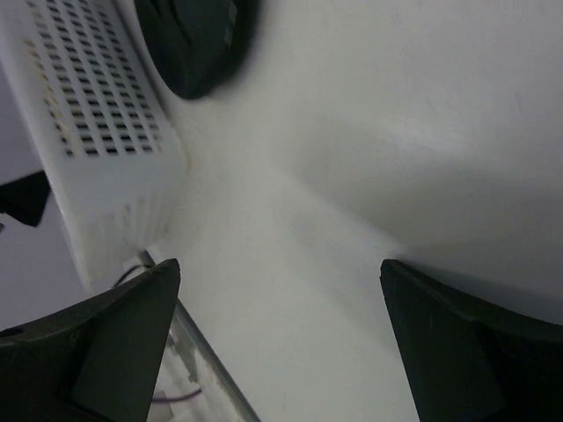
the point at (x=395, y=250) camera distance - 15 centimeters
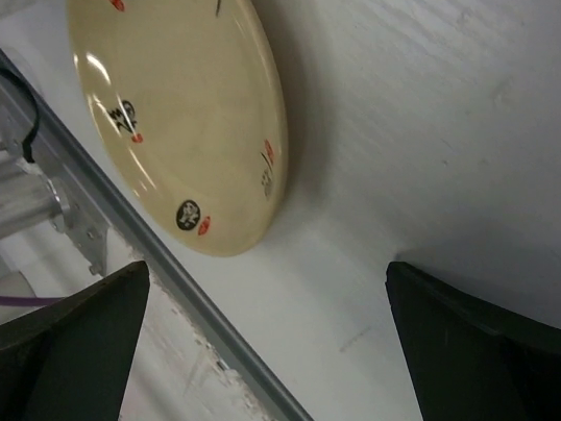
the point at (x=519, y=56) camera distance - 10 centimeters
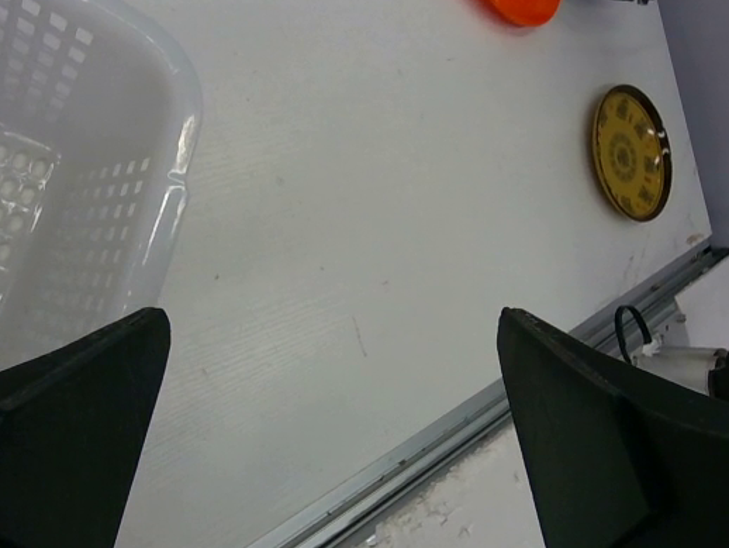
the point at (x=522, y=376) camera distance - 13 centimeters
